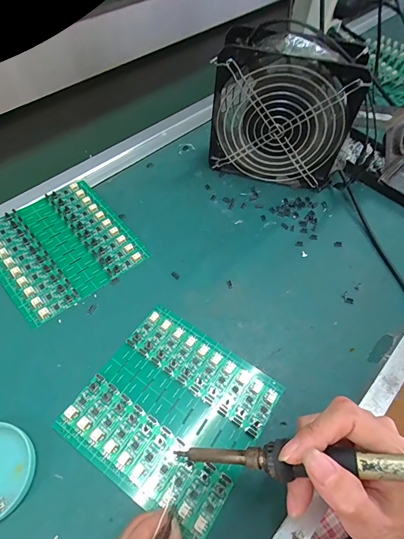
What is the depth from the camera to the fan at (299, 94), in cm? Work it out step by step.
Opposite edges: (289, 20), (289, 185)
True span across the view ≈ 18.9 cm
Apparent span = 185 - 20 = 165 px
Focal length ≈ 330 px
Distance from the camera = focal length · true span / apparent span = 330 · 18.9 / 165 = 37.8 cm
